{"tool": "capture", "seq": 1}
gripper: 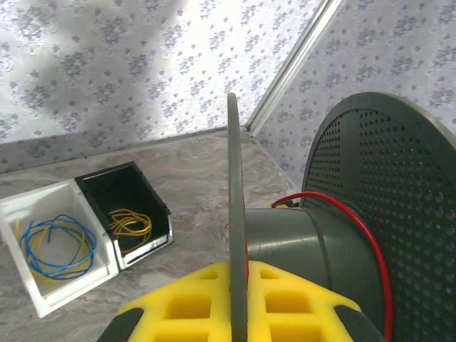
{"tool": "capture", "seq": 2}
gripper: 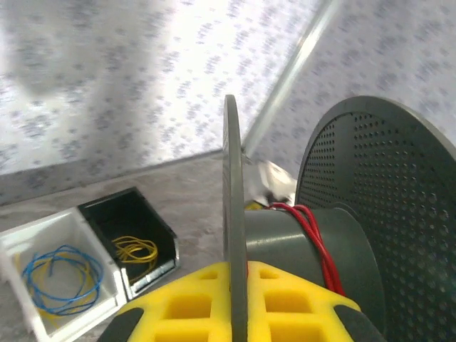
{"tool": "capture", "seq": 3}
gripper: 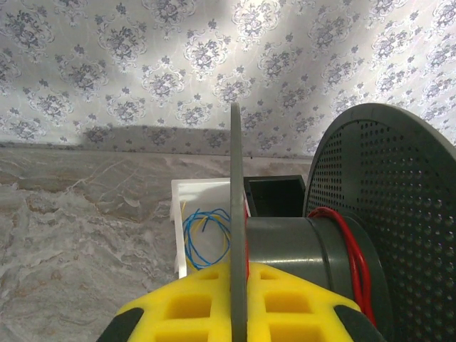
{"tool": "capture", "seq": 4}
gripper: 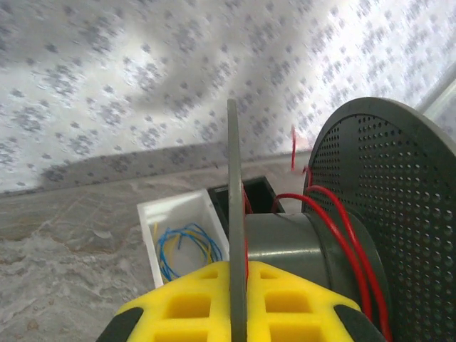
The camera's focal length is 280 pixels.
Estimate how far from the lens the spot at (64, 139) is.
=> ~46.1 cm
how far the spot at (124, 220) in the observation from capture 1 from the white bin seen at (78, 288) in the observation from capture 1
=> ~15.2 cm
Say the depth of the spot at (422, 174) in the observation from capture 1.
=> ~10.1 cm
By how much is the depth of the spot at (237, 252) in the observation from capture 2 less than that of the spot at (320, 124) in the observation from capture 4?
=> 60.6 cm
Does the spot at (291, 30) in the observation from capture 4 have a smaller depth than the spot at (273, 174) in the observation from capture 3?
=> yes
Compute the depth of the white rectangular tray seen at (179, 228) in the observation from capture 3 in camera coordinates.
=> ~41.3 cm
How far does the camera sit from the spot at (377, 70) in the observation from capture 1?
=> ~70.3 cm
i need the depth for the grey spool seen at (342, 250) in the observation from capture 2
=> ~13.0 cm
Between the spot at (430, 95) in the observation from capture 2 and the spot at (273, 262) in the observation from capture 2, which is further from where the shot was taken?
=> the spot at (430, 95) in the observation from capture 2
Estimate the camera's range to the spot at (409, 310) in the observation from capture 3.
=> ~10.9 cm
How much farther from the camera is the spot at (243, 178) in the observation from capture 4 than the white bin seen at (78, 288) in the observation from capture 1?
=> 20.1 cm
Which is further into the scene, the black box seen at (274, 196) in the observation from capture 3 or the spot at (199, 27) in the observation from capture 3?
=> the black box seen at (274, 196) in the observation from capture 3
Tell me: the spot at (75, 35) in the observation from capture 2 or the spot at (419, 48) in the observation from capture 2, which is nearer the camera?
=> the spot at (75, 35) in the observation from capture 2
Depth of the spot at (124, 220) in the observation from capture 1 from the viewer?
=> ~55.6 cm
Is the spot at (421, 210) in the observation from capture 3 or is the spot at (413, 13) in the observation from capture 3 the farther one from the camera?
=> the spot at (413, 13) in the observation from capture 3
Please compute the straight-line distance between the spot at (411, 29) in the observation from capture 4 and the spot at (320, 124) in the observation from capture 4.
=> ~24.9 cm
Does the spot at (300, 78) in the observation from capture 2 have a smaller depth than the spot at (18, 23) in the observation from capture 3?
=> no
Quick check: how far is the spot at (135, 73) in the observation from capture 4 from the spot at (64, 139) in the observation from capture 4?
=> ~17.1 cm
